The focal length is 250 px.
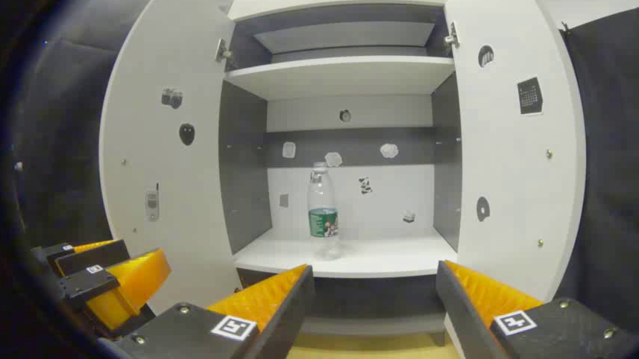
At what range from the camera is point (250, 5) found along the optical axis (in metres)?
0.37

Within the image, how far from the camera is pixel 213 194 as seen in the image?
0.41 meters

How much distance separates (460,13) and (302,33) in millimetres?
396

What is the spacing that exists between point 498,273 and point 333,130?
1.818ft

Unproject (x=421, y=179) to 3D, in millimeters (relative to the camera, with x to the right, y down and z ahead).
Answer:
(283, 3, 619)

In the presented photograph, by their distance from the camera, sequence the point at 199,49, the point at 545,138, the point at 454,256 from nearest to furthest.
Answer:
the point at 545,138
the point at 199,49
the point at 454,256

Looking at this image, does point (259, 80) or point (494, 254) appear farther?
point (259, 80)

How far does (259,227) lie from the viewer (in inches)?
24.16

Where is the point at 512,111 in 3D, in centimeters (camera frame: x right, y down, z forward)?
(21.2, -8.7, 19.1)

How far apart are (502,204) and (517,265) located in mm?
92

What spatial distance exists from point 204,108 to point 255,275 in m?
0.42

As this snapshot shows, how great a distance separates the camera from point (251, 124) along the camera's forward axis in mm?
586

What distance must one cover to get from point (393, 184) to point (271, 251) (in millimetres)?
378

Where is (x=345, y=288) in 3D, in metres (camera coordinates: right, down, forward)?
(0.061, 0.368, 0.638)

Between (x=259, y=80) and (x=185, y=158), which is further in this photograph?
(x=259, y=80)

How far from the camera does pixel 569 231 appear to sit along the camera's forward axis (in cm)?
10.9

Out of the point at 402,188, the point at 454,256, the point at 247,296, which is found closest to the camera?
the point at 247,296

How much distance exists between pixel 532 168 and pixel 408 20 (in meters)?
0.49

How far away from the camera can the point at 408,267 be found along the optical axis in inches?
15.57

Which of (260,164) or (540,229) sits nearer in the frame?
(540,229)

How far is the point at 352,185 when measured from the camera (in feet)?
2.15

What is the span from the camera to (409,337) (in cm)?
42.8

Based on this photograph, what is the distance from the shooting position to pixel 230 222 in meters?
0.48
